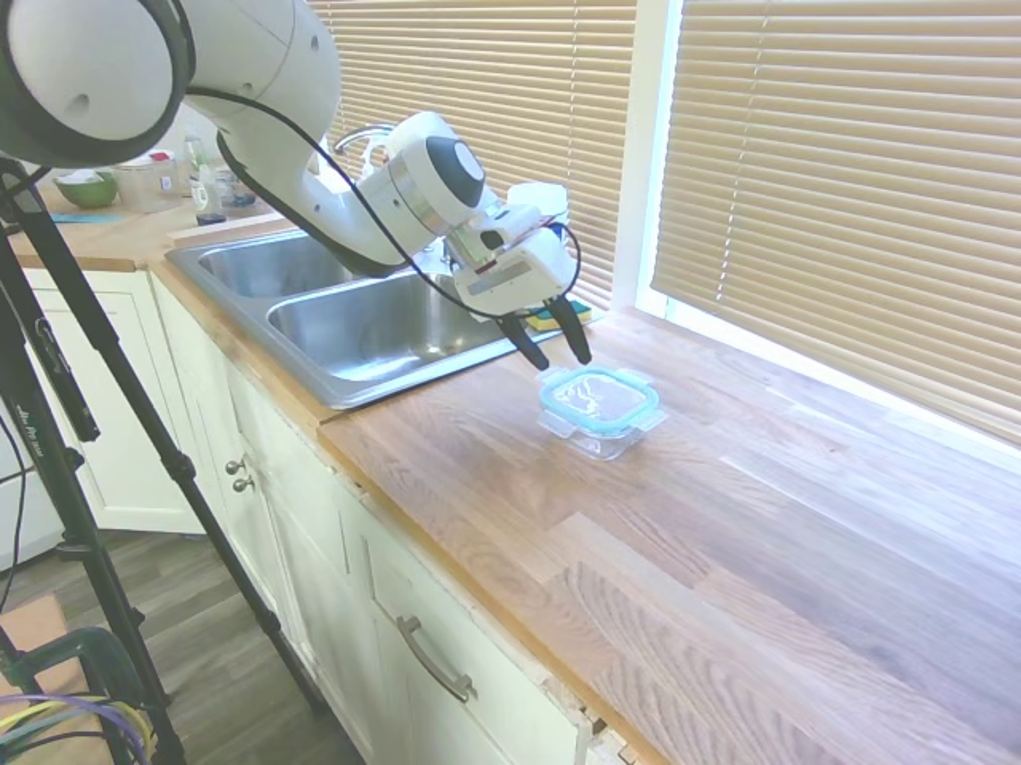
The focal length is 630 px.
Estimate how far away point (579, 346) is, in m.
0.785
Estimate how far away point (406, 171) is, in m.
0.637
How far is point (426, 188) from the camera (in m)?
0.634
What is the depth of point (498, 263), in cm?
76.1
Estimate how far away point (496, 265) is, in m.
0.762
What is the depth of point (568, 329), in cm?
77.1
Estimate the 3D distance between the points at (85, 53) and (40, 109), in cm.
3.2
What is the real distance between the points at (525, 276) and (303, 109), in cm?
34.2
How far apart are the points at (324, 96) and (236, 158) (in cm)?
10.3
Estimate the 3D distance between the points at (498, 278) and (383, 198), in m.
0.192
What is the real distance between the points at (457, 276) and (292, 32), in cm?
43.4
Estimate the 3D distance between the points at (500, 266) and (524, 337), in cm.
11.9
